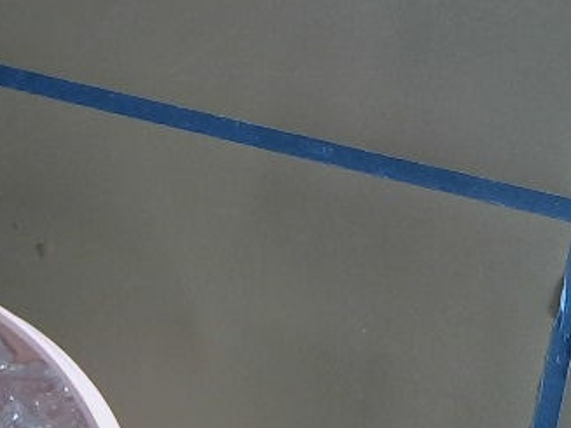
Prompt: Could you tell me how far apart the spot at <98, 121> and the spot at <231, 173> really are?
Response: My estimate is 6.7 cm.

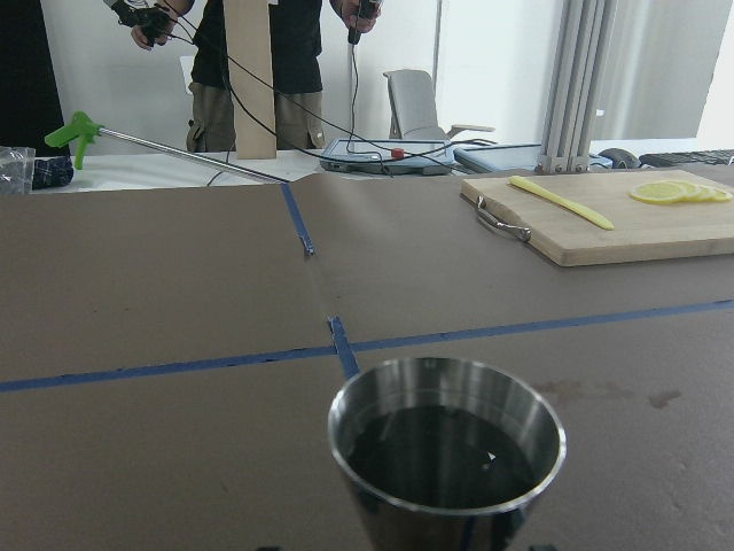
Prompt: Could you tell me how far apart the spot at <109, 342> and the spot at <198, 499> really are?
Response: My estimate is 15.8 cm.

